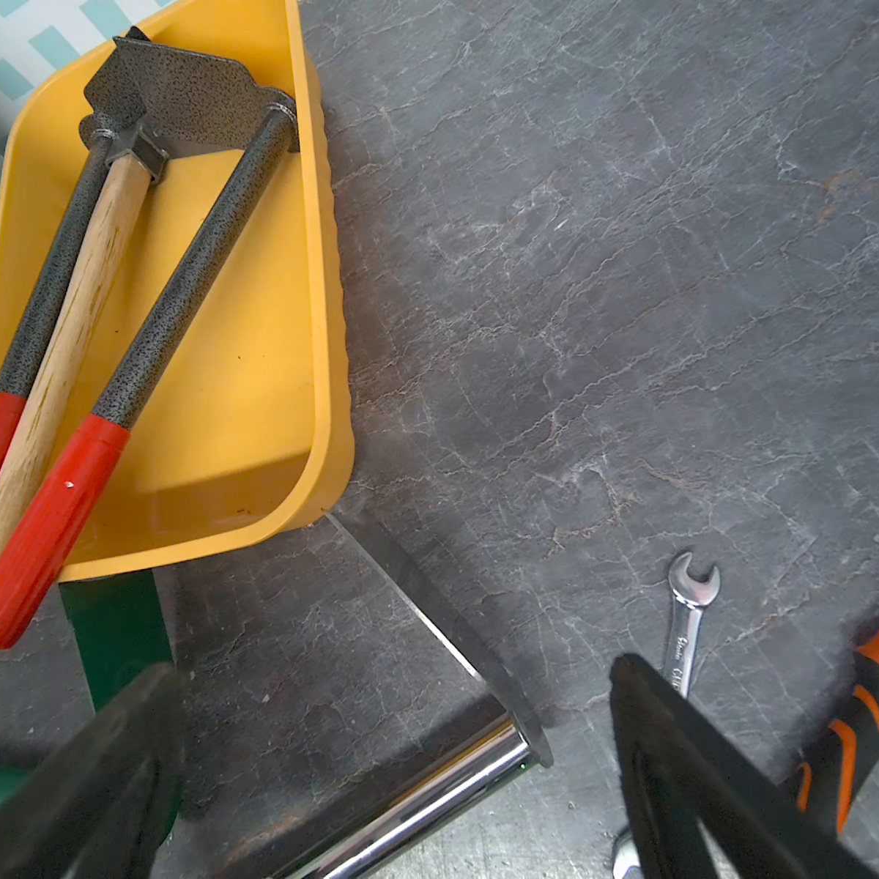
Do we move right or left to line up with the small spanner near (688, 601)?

right

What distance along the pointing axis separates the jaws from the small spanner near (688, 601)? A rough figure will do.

about 4 inches

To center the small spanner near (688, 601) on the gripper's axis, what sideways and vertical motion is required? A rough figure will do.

right by 5 inches, down by 3 inches

